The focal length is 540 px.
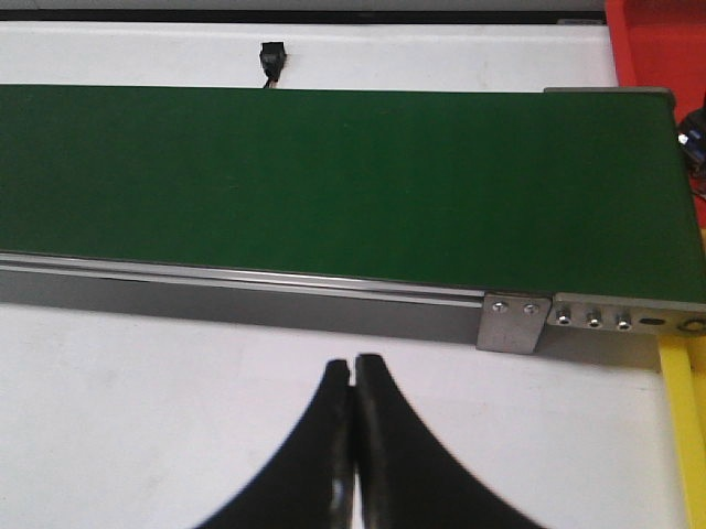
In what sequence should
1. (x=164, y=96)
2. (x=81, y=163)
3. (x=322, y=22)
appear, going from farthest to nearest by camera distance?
(x=322, y=22), (x=164, y=96), (x=81, y=163)

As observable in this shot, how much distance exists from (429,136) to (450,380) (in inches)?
5.98

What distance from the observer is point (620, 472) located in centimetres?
29.1

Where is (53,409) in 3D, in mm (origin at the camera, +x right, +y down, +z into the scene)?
(-188, 100, 347)

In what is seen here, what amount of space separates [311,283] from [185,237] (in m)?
0.08

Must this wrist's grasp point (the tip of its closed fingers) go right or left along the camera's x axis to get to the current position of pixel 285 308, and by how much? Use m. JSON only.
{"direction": "left", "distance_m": 0.043}

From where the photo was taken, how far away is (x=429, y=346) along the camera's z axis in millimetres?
341

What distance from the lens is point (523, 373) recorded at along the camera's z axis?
1.067ft

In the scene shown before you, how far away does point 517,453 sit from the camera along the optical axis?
11.87 inches

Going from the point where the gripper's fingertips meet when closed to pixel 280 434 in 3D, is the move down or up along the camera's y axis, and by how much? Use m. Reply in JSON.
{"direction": "down", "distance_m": 0.076}

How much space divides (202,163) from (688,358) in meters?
0.30

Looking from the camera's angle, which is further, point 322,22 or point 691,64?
point 322,22

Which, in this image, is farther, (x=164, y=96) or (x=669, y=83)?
(x=669, y=83)

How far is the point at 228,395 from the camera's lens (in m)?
0.34

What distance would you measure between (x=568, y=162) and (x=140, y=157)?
0.27 m

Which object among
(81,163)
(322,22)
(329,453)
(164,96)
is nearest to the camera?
(329,453)

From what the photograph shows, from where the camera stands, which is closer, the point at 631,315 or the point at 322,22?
the point at 631,315

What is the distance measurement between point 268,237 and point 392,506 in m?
0.26

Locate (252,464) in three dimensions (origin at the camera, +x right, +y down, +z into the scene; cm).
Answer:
(-5.6, 12.3, 31.5)

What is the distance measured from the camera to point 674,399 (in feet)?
0.92

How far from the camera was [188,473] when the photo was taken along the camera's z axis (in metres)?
0.32

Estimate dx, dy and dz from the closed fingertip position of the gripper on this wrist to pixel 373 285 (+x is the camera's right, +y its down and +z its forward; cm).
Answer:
(1.0, -1.3, 17.8)

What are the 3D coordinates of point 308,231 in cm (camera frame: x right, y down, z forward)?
(-2.4, -1.1, 31.3)

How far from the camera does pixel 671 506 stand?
0.914 feet

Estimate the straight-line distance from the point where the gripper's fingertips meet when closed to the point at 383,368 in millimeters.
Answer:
16

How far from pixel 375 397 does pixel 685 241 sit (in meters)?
0.26

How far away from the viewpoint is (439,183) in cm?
32.2
